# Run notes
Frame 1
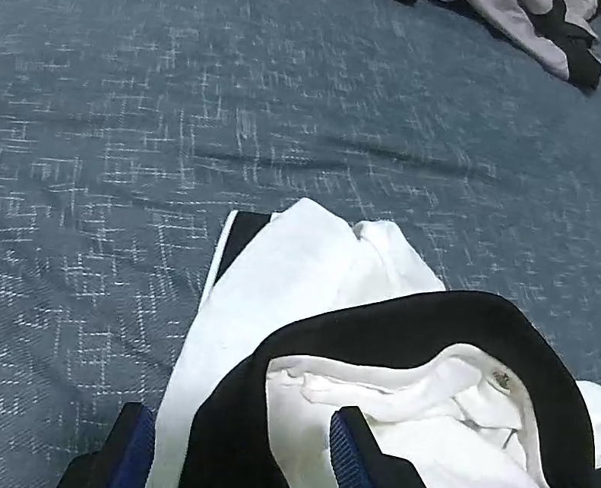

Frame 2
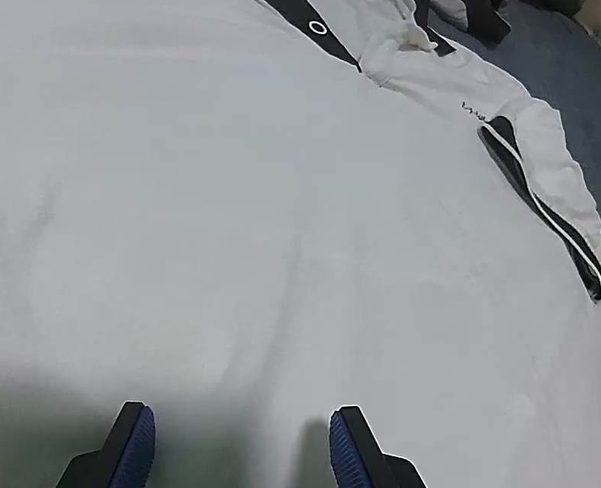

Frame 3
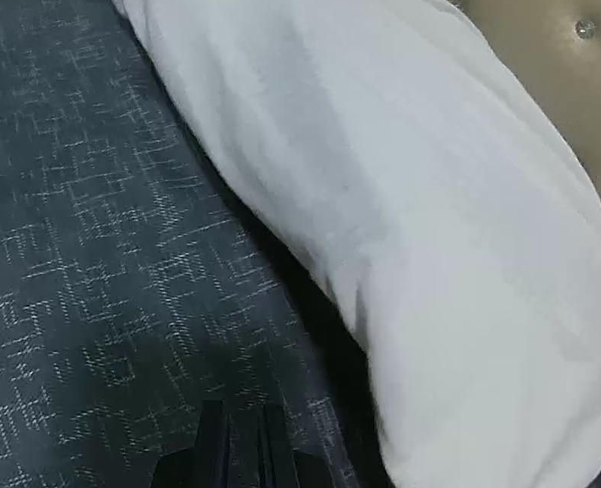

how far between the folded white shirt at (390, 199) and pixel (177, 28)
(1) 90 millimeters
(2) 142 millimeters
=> (2)
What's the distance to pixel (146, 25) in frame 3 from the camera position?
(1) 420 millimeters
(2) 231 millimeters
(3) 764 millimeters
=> (2)
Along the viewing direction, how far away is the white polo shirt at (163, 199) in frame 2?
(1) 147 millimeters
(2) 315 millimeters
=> (1)
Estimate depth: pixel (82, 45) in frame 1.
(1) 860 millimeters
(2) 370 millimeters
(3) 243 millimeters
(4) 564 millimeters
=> (3)
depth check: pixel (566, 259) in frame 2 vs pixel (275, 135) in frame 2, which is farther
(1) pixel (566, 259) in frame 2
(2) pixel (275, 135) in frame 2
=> (1)
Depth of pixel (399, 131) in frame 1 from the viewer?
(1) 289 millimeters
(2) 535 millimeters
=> (1)
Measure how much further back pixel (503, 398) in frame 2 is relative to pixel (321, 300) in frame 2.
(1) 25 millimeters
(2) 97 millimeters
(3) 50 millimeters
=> (1)
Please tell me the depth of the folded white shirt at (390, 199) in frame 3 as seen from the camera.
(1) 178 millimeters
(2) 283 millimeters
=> (1)
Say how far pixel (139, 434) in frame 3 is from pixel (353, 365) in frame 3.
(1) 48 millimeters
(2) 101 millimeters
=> (2)
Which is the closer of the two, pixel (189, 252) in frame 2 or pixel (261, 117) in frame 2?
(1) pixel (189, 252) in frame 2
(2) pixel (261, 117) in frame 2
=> (1)
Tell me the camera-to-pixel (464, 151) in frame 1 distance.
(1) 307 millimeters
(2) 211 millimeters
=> (1)
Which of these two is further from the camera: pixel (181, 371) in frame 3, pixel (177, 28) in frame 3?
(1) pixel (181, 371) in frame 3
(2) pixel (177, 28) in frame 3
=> (2)
